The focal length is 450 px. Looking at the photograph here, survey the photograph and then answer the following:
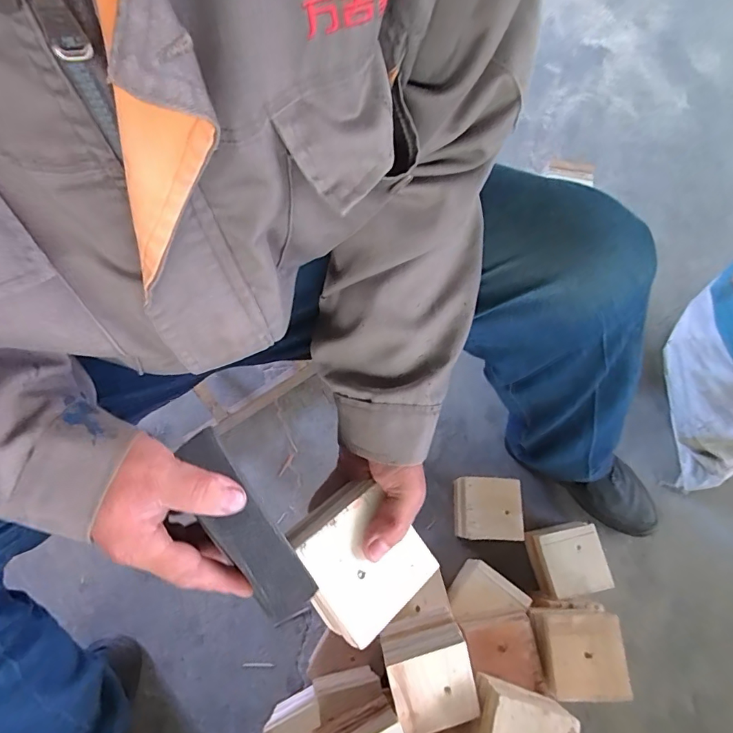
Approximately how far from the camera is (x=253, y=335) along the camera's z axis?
29.3cm

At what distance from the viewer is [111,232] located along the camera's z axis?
225 mm

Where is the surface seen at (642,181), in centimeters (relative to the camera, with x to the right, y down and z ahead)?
(69.1, -46.3, 111.8)

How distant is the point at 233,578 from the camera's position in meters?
0.315

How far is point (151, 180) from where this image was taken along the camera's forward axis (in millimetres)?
171

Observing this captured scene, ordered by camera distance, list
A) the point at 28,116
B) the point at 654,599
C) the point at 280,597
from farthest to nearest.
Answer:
the point at 654,599 → the point at 280,597 → the point at 28,116

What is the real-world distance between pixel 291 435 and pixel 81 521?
1.688ft

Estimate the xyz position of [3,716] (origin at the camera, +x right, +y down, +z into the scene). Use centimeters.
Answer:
(-34.9, 33.7, 42.9)

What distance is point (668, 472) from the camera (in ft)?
2.741

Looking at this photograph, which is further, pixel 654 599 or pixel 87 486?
pixel 654 599

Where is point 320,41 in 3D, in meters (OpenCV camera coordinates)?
(-0.020, -0.143, 0.196)

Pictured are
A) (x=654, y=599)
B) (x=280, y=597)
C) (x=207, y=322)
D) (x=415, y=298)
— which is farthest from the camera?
(x=654, y=599)

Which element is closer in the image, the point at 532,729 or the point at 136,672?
the point at 532,729

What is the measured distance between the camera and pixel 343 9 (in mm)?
189

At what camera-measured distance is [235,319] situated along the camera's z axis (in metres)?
0.280

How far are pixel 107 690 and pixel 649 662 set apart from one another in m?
0.801

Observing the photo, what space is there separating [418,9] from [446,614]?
0.595m

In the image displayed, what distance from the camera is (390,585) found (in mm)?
358

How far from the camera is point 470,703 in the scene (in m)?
0.507

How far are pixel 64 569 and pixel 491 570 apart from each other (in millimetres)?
664

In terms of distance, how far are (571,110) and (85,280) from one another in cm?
135.6

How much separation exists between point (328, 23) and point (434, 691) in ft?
1.968

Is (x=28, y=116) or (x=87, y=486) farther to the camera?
(x=87, y=486)
